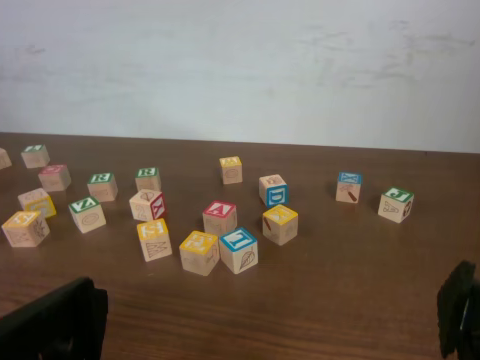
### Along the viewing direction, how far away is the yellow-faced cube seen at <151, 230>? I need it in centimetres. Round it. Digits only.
36

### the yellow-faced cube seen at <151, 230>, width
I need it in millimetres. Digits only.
29

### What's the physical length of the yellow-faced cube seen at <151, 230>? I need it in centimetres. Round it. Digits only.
4

